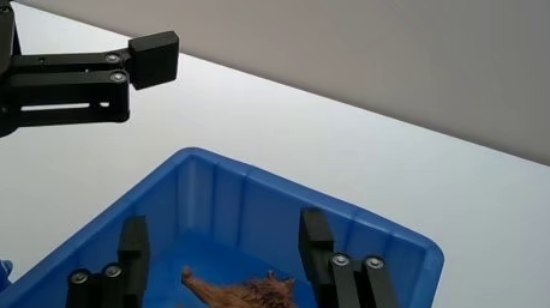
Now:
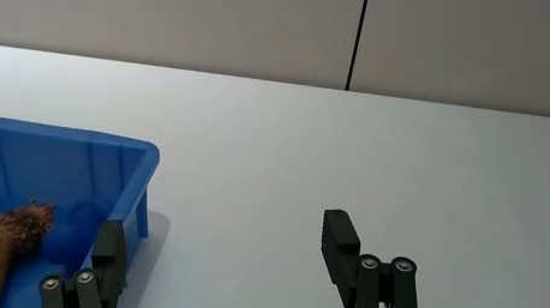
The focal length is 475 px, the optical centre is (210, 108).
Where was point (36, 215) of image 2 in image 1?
[280, 293]
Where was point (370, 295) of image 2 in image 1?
on the gripper
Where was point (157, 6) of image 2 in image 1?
[404, 53]
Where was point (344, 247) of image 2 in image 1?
on the gripper
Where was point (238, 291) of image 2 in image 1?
out of view
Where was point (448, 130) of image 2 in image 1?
out of view
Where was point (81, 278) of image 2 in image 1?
on the gripper
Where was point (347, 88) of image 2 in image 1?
out of view
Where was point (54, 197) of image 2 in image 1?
[288, 264]
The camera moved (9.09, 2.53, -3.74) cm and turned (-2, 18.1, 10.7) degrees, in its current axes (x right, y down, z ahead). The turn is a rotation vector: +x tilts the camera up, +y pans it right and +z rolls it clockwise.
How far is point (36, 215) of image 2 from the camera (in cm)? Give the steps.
Match in image 1: (280, 293)
Lens distortion: small
Corrected for the turn = (280, 293) rotated by (2, -18.1, -10.7) degrees = (161, 271)
Parallax in x = 161 - 36 = 125 px
Pixels from centre = 161 - 210 = -49 px
Depth = (focal length × move right - pixels from centre × move ahead) / parallax = (475 × 9.09 - (-49) × (-3.74)) / 125 = (4317.75 - 183.26) / 125 = 4134.49 / 125 = 33.1 cm
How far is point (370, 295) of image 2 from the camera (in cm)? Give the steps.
Match in image 1: it moves with the camera, so can't triangulate
Depth by eye ≈ 14.0 cm
